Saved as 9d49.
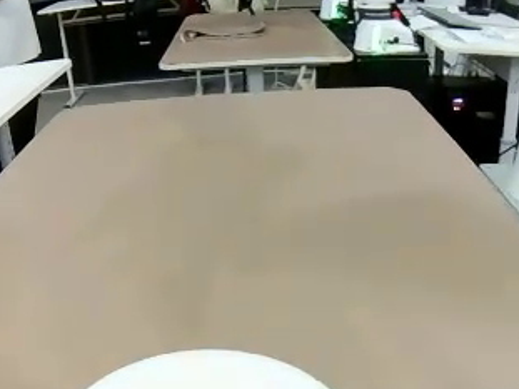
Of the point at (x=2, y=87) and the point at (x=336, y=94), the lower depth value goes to the point at (x=336, y=94).
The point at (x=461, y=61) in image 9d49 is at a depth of 292cm.
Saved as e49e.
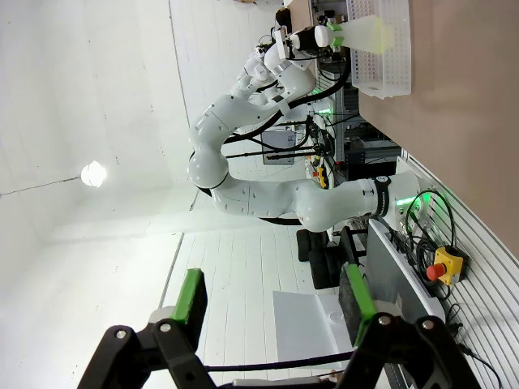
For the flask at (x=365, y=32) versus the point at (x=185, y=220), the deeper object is the point at (x=185, y=220).
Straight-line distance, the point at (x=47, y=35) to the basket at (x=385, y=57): 436cm.
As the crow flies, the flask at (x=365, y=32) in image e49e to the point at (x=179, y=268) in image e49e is 283cm.
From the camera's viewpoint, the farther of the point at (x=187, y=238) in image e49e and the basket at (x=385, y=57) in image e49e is the point at (x=187, y=238) in image e49e.
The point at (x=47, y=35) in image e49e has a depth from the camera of 279cm.
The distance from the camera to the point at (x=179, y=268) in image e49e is 294cm.
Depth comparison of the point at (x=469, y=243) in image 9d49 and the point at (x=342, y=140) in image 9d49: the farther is the point at (x=342, y=140) in image 9d49.
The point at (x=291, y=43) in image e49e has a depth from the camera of 69cm.
